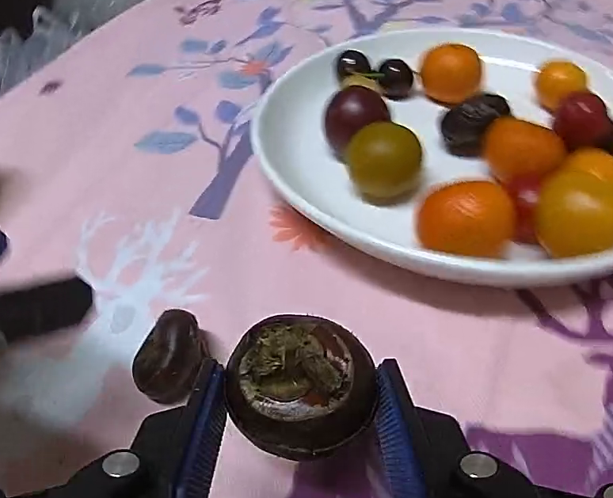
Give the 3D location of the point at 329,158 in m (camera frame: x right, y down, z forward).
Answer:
(0.013, -0.051, 0.275)

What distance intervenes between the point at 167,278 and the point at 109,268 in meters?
0.037

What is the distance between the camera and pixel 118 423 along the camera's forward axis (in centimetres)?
18.2

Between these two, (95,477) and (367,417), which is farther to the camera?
(367,417)

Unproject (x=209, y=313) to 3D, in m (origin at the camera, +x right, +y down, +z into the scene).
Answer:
(-0.043, 0.029, 0.215)

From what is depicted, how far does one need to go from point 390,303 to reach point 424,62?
181 mm

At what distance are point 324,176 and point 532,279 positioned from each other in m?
0.130

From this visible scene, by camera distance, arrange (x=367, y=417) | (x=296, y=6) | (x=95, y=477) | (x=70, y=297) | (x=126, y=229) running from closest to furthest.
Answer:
(x=95, y=477) → (x=367, y=417) → (x=70, y=297) → (x=126, y=229) → (x=296, y=6)

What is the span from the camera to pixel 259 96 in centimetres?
35.0

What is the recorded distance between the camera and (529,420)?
159 mm

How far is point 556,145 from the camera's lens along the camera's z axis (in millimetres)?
212

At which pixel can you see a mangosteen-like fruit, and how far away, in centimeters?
(299, 393), 10.6 centimeters

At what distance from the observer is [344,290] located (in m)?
0.214

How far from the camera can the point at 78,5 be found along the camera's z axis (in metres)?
1.218

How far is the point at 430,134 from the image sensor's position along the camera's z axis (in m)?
0.284

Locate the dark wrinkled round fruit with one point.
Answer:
(169, 357)

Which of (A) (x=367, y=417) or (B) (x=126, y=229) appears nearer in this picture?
(A) (x=367, y=417)

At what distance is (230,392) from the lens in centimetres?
11.1

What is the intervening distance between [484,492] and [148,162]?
0.959ft
